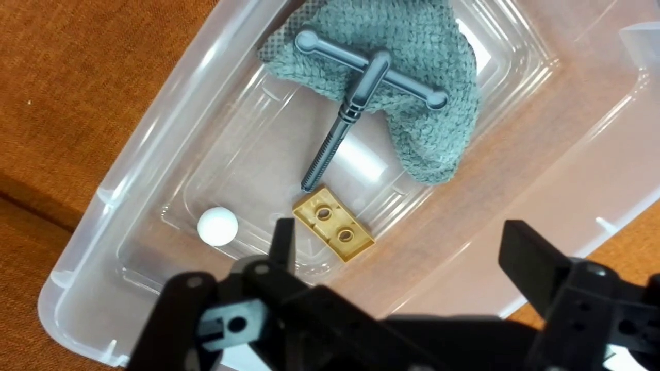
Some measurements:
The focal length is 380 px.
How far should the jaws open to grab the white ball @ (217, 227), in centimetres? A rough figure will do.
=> Roughly 4 centimetres.
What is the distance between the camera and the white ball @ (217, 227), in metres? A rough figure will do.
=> Roughly 0.36 metres.
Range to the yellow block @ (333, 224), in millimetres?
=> Roughly 369 millimetres.
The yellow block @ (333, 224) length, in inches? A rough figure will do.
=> Roughly 3 inches.
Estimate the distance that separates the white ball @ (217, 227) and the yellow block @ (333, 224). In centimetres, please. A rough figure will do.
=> Roughly 11 centimetres.
